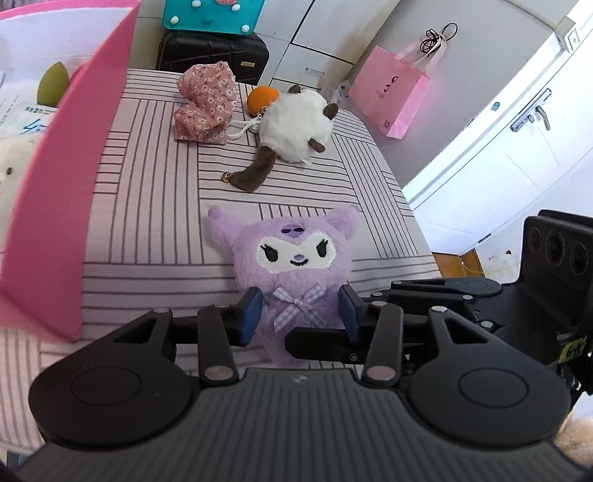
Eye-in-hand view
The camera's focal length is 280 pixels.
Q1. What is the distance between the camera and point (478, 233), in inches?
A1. around 53.0 inches

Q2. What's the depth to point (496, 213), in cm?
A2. around 117.8 centimeters

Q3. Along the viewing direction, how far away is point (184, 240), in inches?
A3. around 7.7 inches

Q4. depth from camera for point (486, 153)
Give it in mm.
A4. around 782 millimeters

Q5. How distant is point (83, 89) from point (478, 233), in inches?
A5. around 66.9 inches

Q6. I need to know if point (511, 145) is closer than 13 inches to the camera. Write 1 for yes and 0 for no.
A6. 0

